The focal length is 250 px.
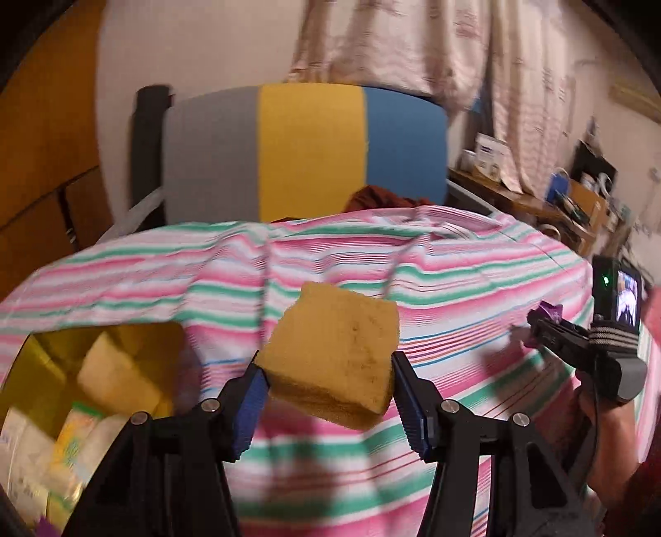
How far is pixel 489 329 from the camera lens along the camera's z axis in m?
0.261

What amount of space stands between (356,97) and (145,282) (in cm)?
88.3

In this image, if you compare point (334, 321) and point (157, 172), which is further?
point (157, 172)

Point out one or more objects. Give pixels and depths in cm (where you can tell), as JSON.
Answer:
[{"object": "chair", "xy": [306, 153], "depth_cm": 76.9}, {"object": "gold tin", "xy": [24, 359]}, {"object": "yellow sponge block", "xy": [334, 354], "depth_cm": 10.5}, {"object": "striped tablecloth", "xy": [454, 330], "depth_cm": 25.7}]

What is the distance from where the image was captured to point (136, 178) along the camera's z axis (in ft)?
2.422

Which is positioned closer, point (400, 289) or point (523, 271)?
point (400, 289)

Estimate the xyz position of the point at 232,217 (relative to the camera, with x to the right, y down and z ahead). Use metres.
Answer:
(-0.339, -0.251, 0.828)

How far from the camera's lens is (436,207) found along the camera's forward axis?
44.1 cm

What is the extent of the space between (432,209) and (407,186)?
51.5 cm

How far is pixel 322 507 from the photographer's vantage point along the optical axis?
11.7cm

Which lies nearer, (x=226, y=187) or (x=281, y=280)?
(x=281, y=280)

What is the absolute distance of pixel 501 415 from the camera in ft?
0.556

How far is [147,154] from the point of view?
70.6 centimetres

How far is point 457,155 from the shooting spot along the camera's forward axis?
3.730 feet

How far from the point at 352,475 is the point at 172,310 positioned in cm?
24.6

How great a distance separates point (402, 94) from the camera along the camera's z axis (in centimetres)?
74.5

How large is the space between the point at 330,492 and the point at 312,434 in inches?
1.81

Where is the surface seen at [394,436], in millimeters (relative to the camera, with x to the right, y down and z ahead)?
(49, 110, 161)
